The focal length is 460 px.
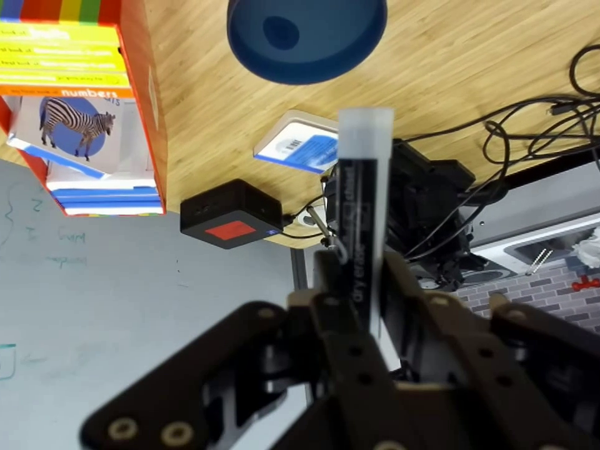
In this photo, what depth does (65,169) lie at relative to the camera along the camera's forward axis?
0.439 metres

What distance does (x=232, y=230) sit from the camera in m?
0.701

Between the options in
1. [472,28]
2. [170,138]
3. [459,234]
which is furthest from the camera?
[459,234]

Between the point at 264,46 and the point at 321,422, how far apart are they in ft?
0.785

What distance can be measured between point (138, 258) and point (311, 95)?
979 mm

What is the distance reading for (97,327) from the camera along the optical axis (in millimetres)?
1177

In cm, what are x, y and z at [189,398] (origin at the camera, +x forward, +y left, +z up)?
(8.8, 2.2, -3.4)

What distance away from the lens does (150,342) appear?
127.7cm

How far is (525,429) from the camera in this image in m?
0.076

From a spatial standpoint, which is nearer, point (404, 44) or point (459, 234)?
point (404, 44)

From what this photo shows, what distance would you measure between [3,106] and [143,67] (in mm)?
114

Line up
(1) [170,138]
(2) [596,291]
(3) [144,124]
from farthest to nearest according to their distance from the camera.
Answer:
1. (2) [596,291]
2. (1) [170,138]
3. (3) [144,124]

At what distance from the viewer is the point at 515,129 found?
585 mm

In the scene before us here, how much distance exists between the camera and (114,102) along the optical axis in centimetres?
43.3

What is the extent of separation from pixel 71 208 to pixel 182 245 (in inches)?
37.61

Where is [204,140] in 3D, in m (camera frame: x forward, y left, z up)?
(0.563, 0.118, 0.105)

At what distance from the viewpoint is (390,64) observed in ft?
1.520

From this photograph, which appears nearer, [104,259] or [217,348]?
[217,348]

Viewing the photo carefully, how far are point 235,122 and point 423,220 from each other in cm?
27.7

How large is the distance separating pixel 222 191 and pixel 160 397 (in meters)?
0.593

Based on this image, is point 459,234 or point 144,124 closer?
point 144,124

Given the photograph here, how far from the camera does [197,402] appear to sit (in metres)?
0.088

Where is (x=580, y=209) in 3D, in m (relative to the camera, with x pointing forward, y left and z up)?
(0.732, -0.433, 0.024)
